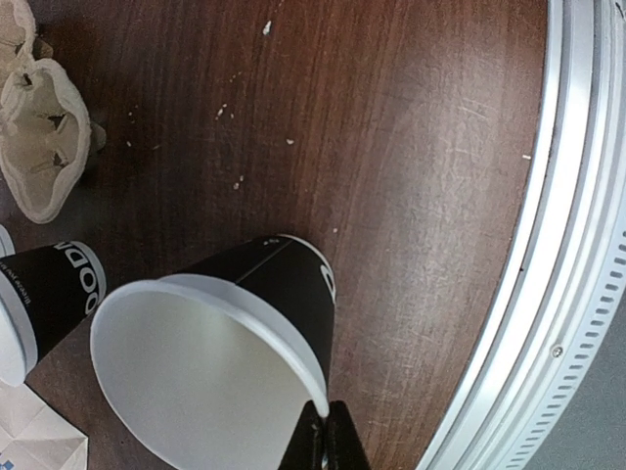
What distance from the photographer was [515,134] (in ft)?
0.580

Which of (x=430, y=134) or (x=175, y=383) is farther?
(x=430, y=134)

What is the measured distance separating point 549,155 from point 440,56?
0.096 metres

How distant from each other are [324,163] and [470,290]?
0.423 ft

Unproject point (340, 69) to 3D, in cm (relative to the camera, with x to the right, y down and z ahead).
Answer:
(1.1, -10.5, 17.8)

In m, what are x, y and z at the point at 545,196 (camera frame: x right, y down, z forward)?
(0.150, -0.032, 0.185)

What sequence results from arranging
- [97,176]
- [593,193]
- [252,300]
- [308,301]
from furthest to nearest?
[97,176], [593,193], [308,301], [252,300]

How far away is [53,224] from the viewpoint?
0.744ft

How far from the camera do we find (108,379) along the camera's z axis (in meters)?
0.094

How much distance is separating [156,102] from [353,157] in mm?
140

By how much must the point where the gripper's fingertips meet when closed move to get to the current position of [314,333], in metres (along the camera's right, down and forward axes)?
(-0.003, -0.025, 0.007)

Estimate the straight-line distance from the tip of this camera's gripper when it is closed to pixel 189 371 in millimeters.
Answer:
68

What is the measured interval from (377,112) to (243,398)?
16.8cm

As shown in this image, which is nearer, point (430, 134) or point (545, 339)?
point (430, 134)

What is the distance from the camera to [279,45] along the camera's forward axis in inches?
6.95

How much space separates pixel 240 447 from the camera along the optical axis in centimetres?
11.1

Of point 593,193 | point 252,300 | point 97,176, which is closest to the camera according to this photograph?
point 252,300

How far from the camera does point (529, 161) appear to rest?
0.180m

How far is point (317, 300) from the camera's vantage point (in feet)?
0.419

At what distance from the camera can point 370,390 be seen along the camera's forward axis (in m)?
0.237

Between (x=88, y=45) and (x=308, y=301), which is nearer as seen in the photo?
(x=308, y=301)

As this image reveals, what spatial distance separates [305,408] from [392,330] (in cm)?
14.7

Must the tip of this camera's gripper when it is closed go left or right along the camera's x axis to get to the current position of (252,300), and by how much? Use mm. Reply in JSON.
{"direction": "left", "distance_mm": 19}

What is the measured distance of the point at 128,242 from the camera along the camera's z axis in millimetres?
223

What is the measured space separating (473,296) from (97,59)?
330 mm

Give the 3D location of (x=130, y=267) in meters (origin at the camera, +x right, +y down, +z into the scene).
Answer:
(-0.150, 0.018, 0.228)

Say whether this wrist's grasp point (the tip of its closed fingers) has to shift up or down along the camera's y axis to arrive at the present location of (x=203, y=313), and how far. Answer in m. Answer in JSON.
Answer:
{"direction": "up", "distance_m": 0.022}
